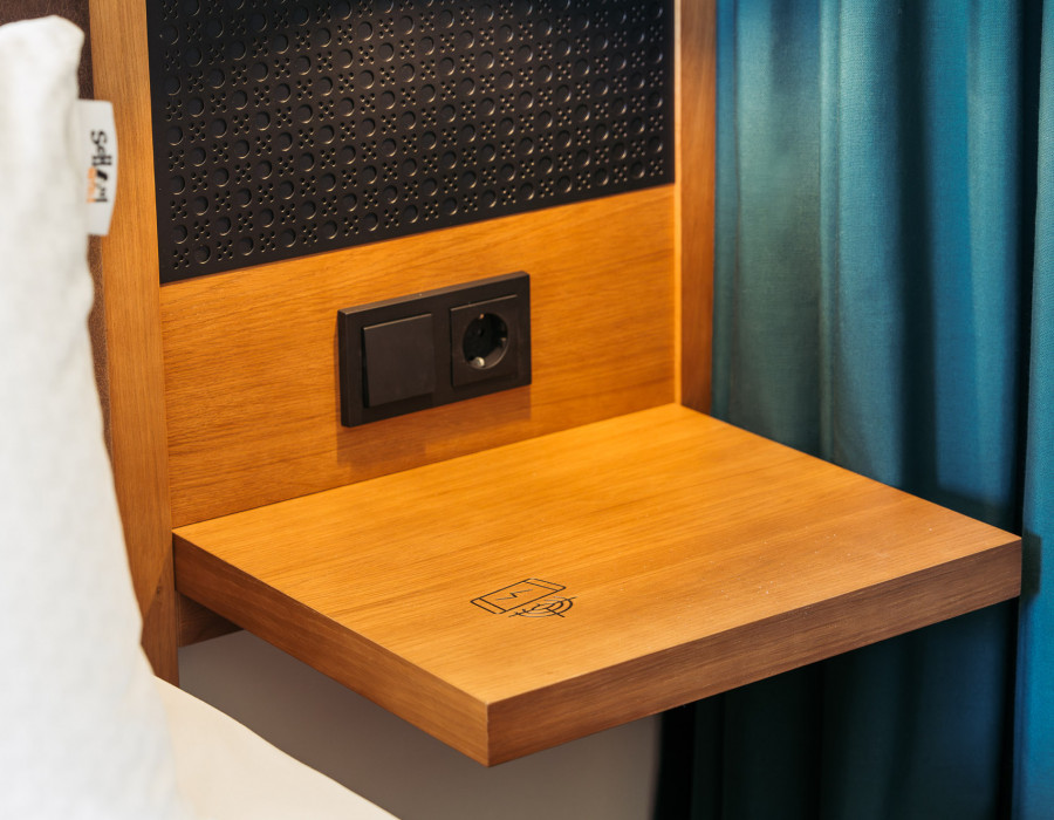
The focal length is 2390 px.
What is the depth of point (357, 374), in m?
1.691
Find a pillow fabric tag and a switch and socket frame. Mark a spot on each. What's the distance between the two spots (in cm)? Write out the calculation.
Pillow fabric tag: at (98, 162), depth ~ 122.4 cm
Switch and socket frame: at (433, 347), depth ~ 172.5 cm
Gap across the image ~ 17.2 cm
Depth gap = 172.5 - 122.4 = 50.1 cm
Distance = sqrt(gap across the image**2 + depth gap**2) = sqrt(17.2**2 + 50.1**2) = 53.0 cm
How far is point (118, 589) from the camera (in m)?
1.192
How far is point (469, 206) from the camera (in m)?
1.725
